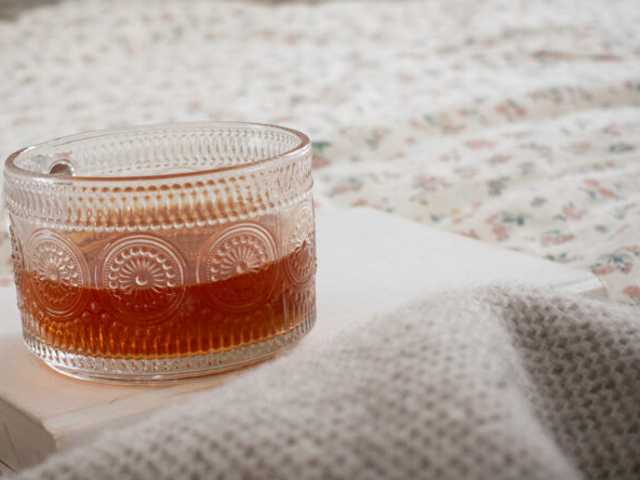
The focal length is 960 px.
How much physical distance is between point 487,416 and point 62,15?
1498 millimetres

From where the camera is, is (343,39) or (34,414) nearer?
(34,414)

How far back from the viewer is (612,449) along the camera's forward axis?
0.42 meters

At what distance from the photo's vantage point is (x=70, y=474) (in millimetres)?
356

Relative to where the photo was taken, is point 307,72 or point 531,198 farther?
point 307,72

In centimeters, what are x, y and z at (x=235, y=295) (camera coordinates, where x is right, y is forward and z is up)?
(-4, 47, -3)

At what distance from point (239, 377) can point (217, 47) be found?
44.2 inches

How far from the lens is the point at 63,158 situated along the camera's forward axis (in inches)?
21.5

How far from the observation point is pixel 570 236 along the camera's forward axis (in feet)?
2.54

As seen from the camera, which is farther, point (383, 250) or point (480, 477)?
point (383, 250)

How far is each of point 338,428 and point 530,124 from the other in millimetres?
759

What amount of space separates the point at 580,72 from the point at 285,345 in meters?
0.82

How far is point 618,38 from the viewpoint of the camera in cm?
131

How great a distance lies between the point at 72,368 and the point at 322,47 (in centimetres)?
106

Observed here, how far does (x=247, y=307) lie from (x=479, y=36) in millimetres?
1015

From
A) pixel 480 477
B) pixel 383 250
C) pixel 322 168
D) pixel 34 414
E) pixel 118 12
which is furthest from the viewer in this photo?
pixel 118 12

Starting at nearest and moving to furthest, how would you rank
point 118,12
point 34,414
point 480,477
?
point 480,477
point 34,414
point 118,12

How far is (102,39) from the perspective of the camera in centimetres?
153

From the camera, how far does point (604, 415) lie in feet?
1.42

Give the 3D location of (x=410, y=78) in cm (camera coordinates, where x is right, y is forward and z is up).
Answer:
(12, 125, 21)

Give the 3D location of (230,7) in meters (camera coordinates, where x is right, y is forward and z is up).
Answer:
(-0.15, 1.64, 0.41)

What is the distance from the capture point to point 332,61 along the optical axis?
1359 mm

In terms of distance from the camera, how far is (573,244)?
2.49 feet
